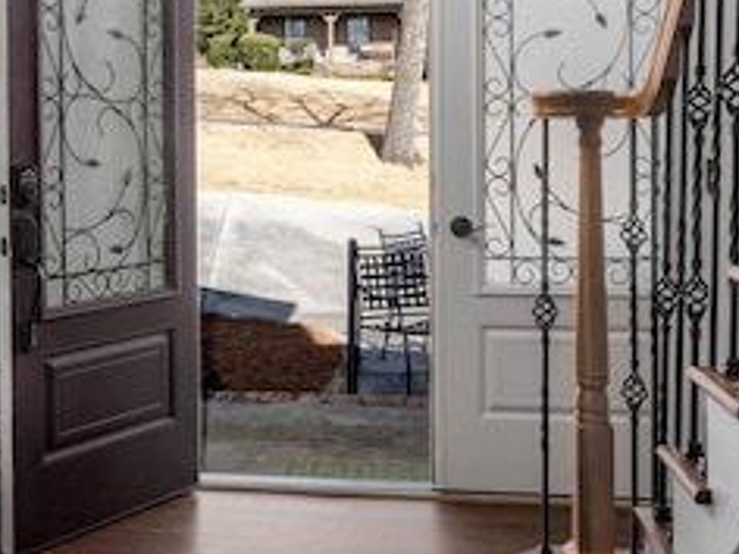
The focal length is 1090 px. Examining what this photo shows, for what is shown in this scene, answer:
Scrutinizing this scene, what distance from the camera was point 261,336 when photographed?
6069mm

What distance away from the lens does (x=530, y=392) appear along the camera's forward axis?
3.99 m

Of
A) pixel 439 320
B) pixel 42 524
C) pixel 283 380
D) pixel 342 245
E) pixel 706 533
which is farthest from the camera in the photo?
pixel 342 245

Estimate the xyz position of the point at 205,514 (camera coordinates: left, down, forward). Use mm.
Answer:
(553, 775, 3652)

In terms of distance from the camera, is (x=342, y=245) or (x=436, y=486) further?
(x=342, y=245)

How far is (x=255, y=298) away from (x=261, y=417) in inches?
64.7

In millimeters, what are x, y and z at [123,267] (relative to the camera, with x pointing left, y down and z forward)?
(827, -31, 3589)

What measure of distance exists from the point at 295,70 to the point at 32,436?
511 cm

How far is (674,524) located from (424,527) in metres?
1.44

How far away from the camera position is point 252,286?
7.03m

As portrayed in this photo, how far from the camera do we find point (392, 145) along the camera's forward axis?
7608mm

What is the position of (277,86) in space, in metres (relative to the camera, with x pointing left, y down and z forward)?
(0.68, -1.39, 7.78)

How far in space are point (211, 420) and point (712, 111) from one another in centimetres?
333

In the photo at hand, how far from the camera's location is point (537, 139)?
3888mm

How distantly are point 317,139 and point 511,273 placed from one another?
4031 mm

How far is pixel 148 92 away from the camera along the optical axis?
11.8 feet

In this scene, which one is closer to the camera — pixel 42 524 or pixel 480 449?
pixel 42 524

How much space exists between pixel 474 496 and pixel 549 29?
1.64 metres

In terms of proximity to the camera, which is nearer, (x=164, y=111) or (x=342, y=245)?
(x=164, y=111)

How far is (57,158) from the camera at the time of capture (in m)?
3.31

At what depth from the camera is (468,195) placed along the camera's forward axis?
3.88 m

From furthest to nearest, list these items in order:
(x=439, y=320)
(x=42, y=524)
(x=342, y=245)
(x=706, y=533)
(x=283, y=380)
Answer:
(x=342, y=245) → (x=283, y=380) → (x=439, y=320) → (x=42, y=524) → (x=706, y=533)

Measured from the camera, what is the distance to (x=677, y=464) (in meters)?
2.24
